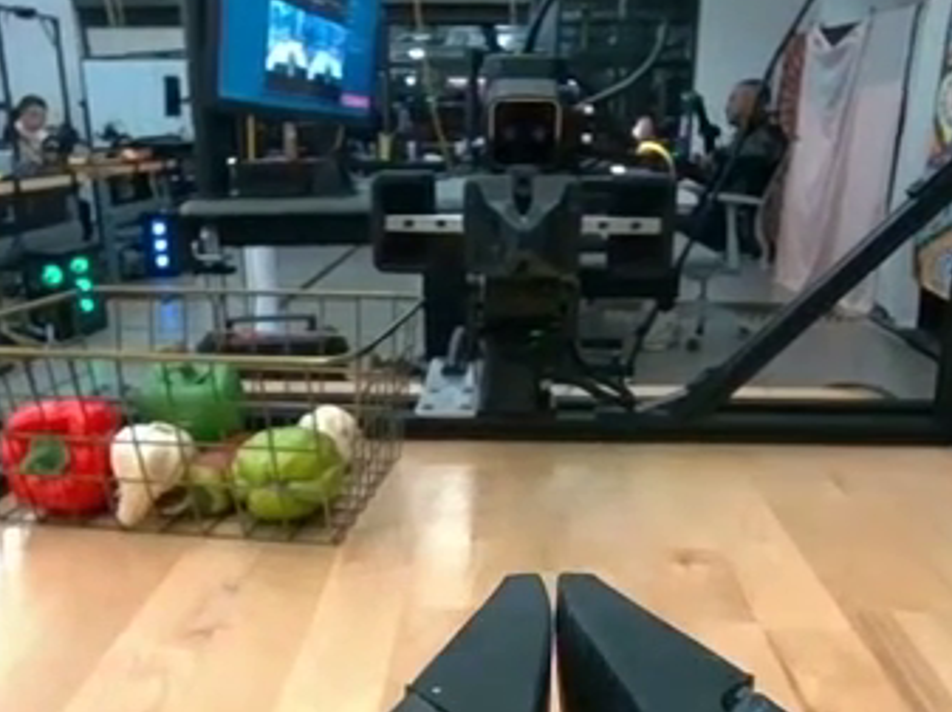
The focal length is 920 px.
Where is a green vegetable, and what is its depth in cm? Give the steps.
Location: (286, 461)
Edges: (233, 474), (343, 474)
Size in pixels = 343 − 233 = 110 px
True size ≈ 6.9 cm
Distance from the camera = focal length × true size ÷ size in pixels = 920 × 6.9 ÷ 110 = 57.7 cm
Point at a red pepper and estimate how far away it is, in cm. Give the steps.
Location: (60, 430)
Edges: (60, 399), (60, 512)
Size in pixels = 512 − 399 = 113 px
True size ≈ 7.4 cm
Distance from the camera = focal length × true size ÷ size in pixels = 920 × 7.4 ÷ 113 = 60.2 cm
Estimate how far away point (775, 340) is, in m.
0.741
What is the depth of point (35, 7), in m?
5.231
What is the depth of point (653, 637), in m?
0.086
